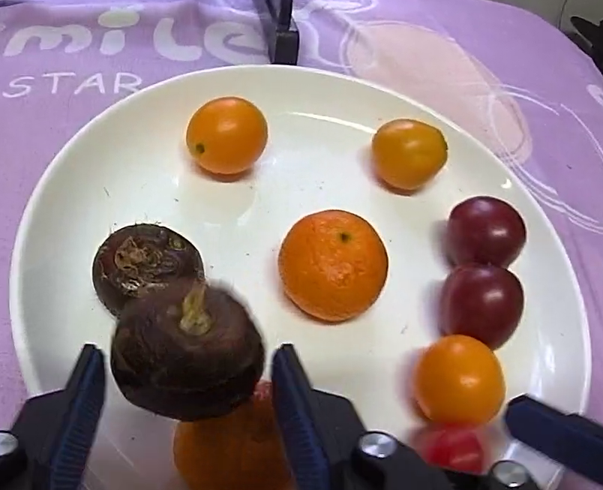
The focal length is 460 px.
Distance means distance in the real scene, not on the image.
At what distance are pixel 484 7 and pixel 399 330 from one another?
1.479 ft

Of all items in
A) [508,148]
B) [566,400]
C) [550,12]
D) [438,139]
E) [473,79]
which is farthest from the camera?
[550,12]

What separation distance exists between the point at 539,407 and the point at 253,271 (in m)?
0.130

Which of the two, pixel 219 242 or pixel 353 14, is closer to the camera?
pixel 219 242

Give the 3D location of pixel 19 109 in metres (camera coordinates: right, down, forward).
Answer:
(-0.158, -0.080, 0.221)

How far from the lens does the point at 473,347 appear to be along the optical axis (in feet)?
0.536

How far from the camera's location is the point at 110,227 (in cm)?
18.9

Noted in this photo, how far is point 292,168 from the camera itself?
24.2 centimetres

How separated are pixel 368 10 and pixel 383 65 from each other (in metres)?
0.091

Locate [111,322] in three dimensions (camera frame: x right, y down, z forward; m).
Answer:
(-0.072, 0.030, 0.165)

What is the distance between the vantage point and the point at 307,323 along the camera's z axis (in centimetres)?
19.1

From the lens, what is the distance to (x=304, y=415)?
9.3 cm

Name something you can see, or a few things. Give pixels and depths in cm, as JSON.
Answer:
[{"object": "white plate", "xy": [73, 216], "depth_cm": 17.4}]

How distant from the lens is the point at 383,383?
7.23 inches

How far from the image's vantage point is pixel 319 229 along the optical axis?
177 millimetres

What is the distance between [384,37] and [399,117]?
0.434 ft

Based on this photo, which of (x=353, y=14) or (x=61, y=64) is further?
(x=353, y=14)

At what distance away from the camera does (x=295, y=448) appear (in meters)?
0.093
